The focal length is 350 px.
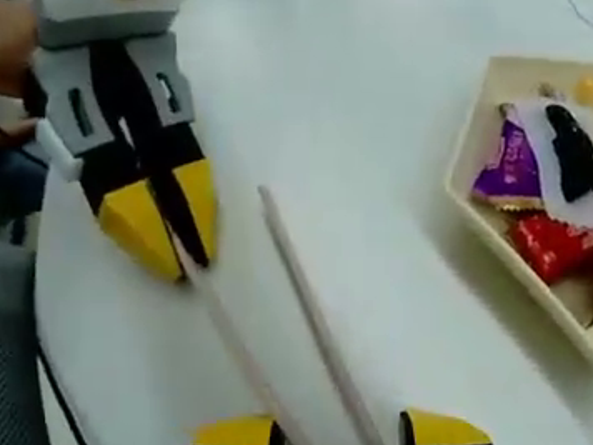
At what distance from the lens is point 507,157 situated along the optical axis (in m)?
0.14

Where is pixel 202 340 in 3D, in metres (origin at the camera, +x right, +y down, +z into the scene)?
(-0.044, 0.053, 0.150)

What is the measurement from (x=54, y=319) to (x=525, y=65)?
0.33 m

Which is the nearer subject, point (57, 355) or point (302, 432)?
point (302, 432)

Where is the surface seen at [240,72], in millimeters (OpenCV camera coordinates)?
(-47, -120, 264)

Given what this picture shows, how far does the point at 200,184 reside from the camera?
16.2 centimetres

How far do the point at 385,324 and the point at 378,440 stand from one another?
0.05 metres

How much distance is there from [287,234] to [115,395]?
4.75 inches

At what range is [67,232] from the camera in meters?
0.21

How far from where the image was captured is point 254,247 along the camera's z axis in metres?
0.17

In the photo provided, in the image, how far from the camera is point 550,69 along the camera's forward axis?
16.3cm

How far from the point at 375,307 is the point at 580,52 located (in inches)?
11.78

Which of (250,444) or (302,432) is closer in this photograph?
(250,444)

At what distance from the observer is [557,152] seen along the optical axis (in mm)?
129

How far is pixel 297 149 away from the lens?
201 millimetres

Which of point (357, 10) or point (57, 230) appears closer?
point (57, 230)

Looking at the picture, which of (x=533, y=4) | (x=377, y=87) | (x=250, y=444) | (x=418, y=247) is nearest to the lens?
(x=250, y=444)

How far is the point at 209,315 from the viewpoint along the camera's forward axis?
0.16 metres

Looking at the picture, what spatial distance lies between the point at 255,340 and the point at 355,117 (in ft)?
0.46

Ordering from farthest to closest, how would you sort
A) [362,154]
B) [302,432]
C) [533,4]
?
[533,4] > [362,154] > [302,432]

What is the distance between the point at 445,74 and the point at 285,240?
16.2 centimetres

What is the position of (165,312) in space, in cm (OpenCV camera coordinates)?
(-6.6, 4.3, 16.2)

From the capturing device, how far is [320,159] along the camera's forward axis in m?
0.19
